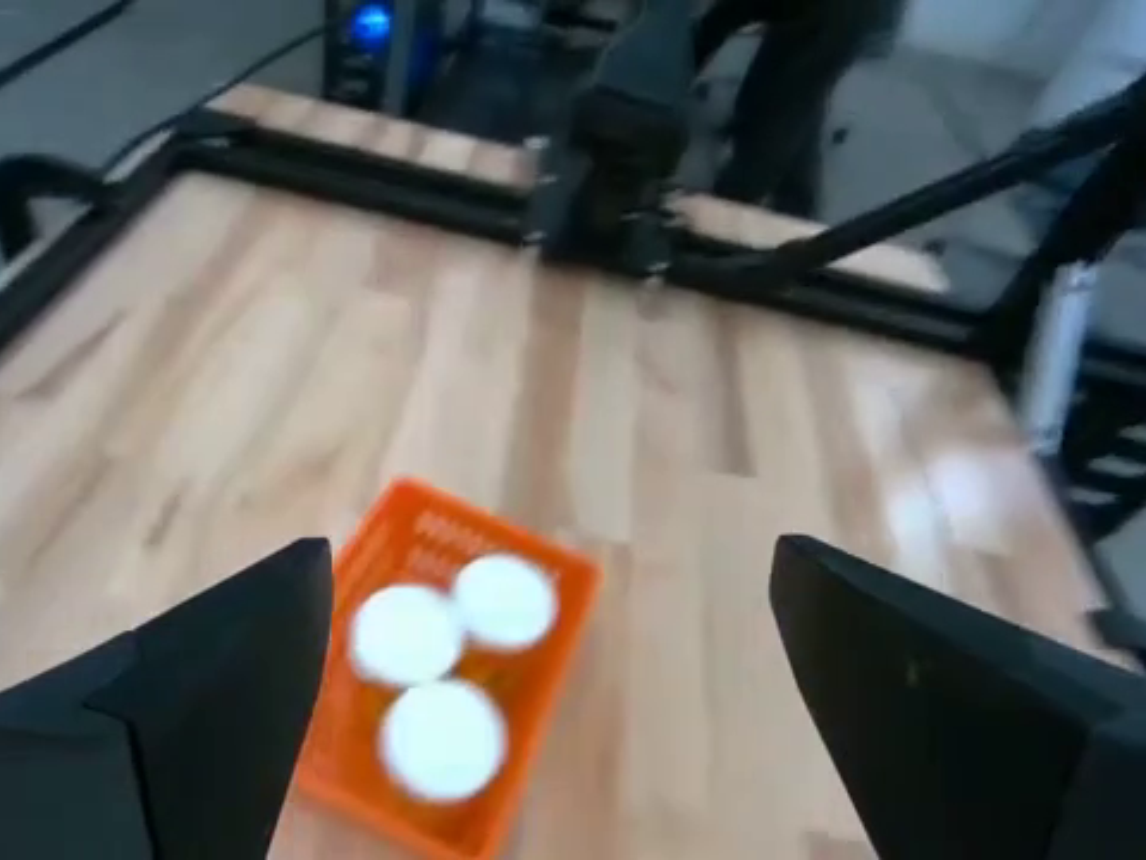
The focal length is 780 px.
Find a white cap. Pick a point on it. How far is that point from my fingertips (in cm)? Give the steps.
Where the fingertips would meet: at (562, 573), depth ≈ 11.0 cm
White cap: at (445, 725), depth ≈ 29.2 cm
Ahead = object depth - fingertip depth = 29.2 - 11.0 = 18.2 cm
Right of the fingertips ≈ -2.7 cm
Down from the fingertips ≈ 8.9 cm
Distance = √(ahead² + right² + down²) = √(18.2² + (-2.7)² + 8.9²) = 20.4 cm
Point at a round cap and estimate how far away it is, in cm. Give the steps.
Pixel: (407, 631)
Edge pixels: (349, 636), (461, 636)
Size in the image = 461 - 349 = 112 px
Real size ≈ 4.6 cm
Distance from the camera = focal length · real size / size in the image = 780 · 4.6 / 112 = 32.0 cm
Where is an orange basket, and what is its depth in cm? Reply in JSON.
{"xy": [423, 533], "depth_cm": 39.6}
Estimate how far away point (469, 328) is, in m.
0.580
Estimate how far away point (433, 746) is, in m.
0.285
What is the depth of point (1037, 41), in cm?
356.7
